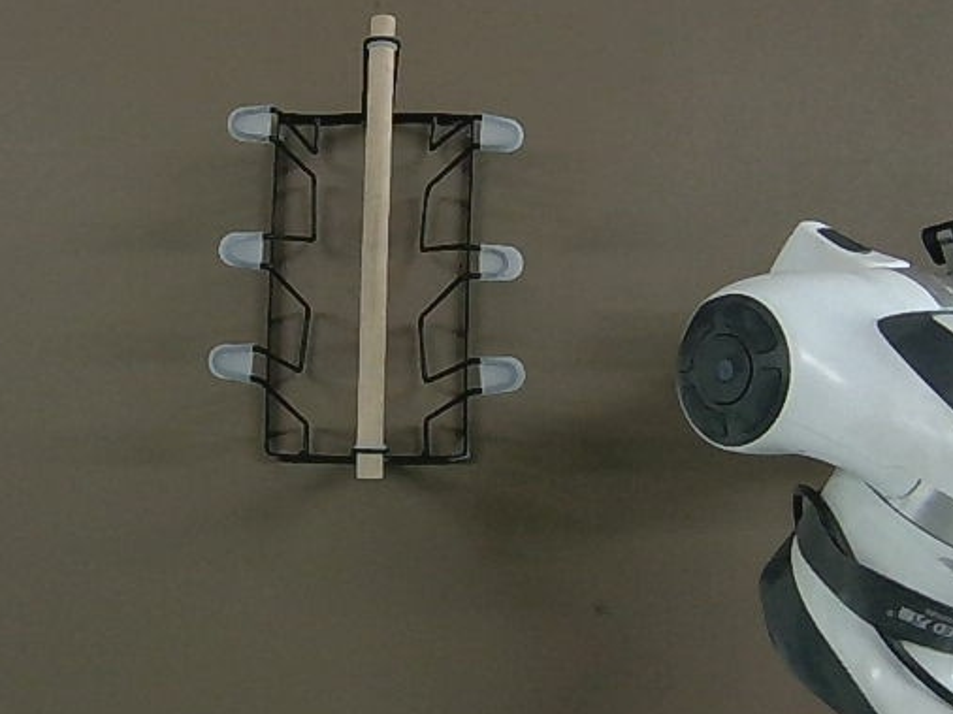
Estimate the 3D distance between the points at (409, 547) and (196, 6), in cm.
39.0
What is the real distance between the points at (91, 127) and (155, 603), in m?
0.320
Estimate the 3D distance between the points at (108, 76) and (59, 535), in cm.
30.8
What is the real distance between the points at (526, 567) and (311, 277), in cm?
23.6
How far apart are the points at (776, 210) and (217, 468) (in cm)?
41.0
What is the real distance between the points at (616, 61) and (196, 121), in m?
0.288
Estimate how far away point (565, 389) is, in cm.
84.9
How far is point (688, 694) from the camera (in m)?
0.827
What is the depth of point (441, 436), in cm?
84.4
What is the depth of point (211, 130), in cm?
86.8
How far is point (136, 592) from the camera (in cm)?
83.7
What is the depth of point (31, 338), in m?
0.851
